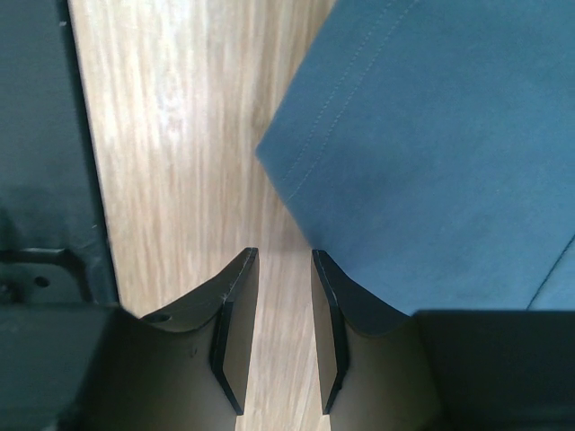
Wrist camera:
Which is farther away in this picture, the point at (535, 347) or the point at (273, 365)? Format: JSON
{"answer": "point at (273, 365)"}
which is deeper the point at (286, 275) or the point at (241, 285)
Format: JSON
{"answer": "point at (286, 275)"}
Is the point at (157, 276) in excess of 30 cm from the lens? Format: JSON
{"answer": false}
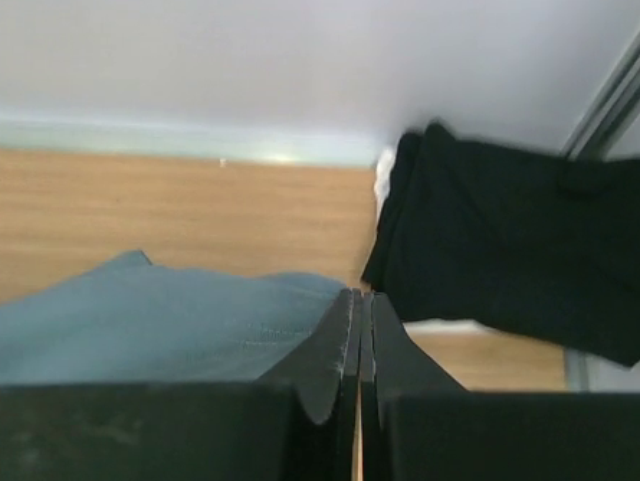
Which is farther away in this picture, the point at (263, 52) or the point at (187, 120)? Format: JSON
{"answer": "point at (187, 120)"}
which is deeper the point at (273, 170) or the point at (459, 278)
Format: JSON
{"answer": "point at (273, 170)"}
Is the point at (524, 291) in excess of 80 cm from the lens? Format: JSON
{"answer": false}
